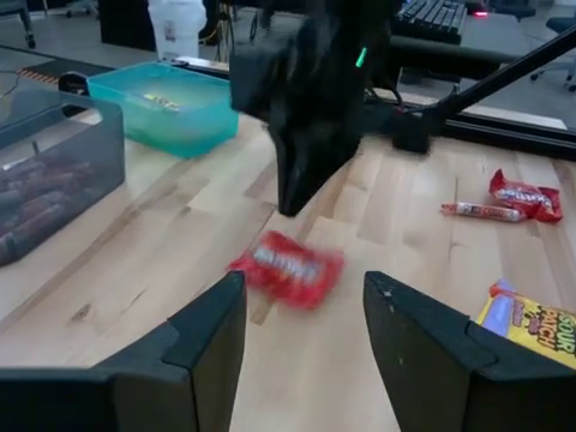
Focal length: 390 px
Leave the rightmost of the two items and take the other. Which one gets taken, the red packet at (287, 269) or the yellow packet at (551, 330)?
the red packet
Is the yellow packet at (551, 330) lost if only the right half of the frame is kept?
no
